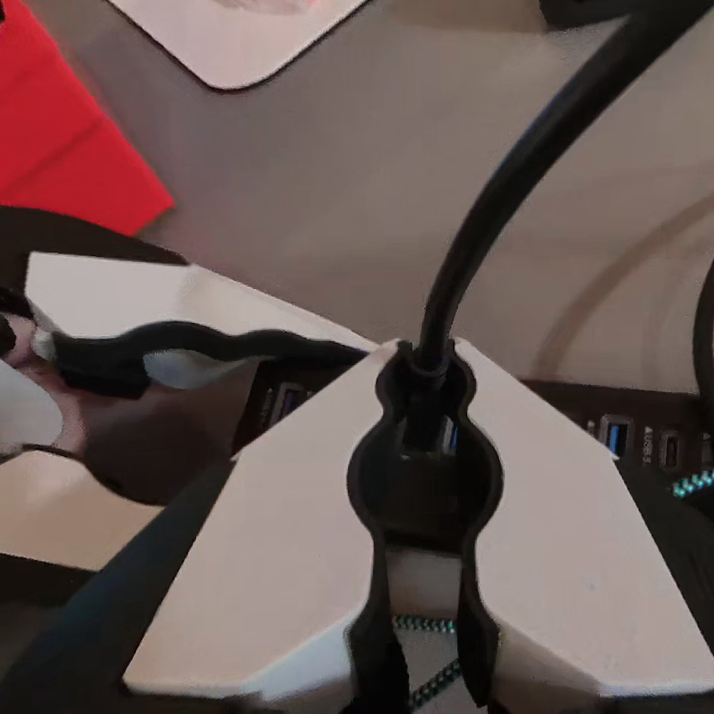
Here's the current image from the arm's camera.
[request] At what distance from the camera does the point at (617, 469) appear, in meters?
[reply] 0.089 meters.
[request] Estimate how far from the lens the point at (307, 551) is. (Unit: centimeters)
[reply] I'd say 8.0 centimeters.
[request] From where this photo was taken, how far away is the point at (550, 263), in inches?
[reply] 8.3 inches, roughly.
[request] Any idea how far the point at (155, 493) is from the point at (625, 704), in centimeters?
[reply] They're about 19.4 centimeters apart.
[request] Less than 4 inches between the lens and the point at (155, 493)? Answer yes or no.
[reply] No.
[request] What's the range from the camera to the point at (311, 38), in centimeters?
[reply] I'd estimate 32.0 centimeters.
